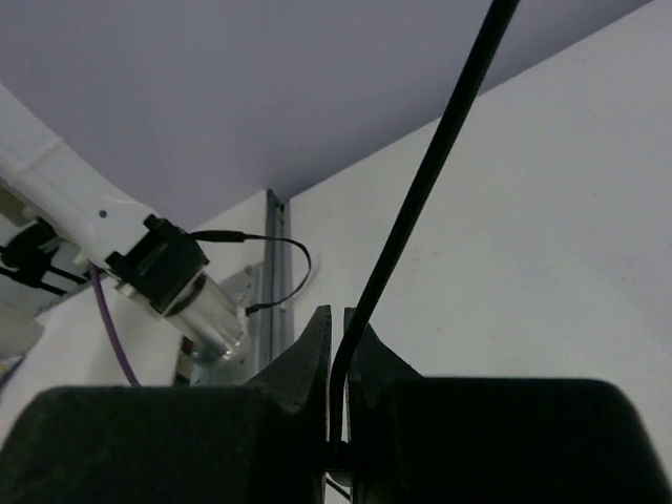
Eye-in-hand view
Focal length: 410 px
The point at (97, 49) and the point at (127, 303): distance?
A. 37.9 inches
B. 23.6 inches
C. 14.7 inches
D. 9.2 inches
C

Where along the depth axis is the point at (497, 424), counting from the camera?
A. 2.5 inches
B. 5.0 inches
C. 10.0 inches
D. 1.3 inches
D

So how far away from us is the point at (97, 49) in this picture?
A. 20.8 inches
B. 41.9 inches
A

